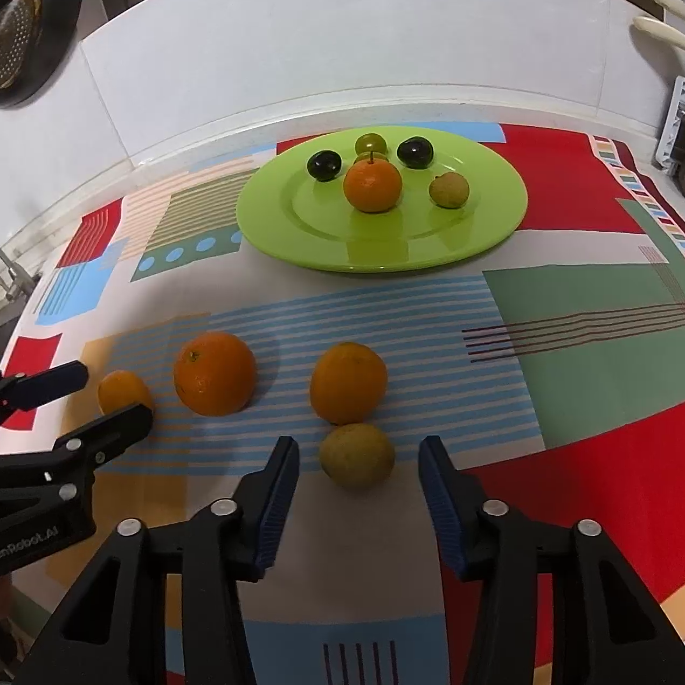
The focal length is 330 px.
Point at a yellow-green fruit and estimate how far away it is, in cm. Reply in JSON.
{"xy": [358, 455], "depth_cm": 11.4}
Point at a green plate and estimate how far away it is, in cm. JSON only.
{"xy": [489, 222], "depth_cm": 18.3}
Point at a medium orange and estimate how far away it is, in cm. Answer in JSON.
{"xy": [348, 382], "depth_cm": 12.7}
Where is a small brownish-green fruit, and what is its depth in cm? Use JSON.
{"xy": [449, 189], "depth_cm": 19.6}
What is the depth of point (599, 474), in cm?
11.4
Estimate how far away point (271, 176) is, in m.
0.24
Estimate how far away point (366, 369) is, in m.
0.13
